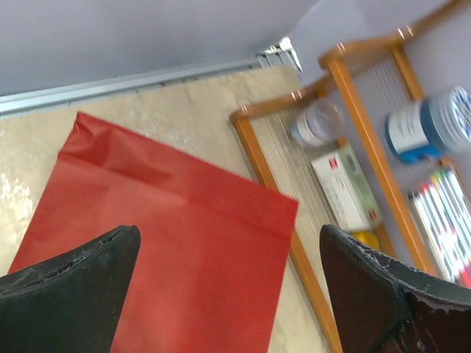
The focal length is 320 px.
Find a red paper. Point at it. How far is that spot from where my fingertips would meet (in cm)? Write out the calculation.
Where the fingertips would meet: pixel (227, 231), depth: about 14.8 cm
Red paper: pixel (214, 220), depth: about 30.3 cm
Forward = object depth - fingertip depth = 30.3 - 14.8 = 15.5 cm
Right of the fingertips: about -2.0 cm
Down from the fingertips: about 1.5 cm
Distance = sqrt(forward^2 + right^2 + down^2) = sqrt(15.5^2 + (-2.0)^2 + 1.5^2) = 15.7 cm
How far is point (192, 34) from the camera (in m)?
0.41
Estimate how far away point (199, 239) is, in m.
0.29
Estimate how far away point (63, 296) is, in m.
0.09
